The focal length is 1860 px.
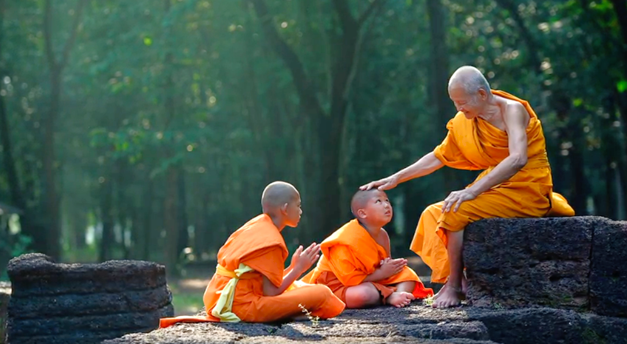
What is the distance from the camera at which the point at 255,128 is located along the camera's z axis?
45.5m

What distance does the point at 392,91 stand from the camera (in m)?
53.5

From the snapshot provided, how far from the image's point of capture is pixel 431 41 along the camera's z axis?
34875 mm

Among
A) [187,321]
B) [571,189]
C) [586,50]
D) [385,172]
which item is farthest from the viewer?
[385,172]

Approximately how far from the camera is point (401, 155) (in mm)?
56375

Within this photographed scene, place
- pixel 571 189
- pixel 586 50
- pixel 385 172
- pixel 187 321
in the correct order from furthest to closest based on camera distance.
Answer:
pixel 385 172 > pixel 571 189 > pixel 586 50 > pixel 187 321

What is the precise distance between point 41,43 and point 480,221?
44.2m

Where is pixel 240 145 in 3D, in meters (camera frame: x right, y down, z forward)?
(-2.05, -0.74, 52.19)

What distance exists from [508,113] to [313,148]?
19853 millimetres

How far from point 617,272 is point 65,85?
1806 inches

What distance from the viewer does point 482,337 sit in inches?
432

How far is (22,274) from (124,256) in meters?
52.4

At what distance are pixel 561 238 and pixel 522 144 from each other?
0.81m

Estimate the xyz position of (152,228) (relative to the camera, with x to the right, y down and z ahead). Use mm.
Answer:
(-6732, 2376, 77750)

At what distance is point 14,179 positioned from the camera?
49.1 metres

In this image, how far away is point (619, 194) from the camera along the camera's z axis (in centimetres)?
5909

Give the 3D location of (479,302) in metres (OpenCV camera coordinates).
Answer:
(1.17, 0.92, 13.09)

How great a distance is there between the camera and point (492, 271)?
512 inches

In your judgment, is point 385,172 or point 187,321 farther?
point 385,172

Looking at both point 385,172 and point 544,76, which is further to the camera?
point 385,172

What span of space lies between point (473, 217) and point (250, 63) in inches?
1189

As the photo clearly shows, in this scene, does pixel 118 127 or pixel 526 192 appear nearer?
pixel 526 192

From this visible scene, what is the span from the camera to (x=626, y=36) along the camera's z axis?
28516 millimetres
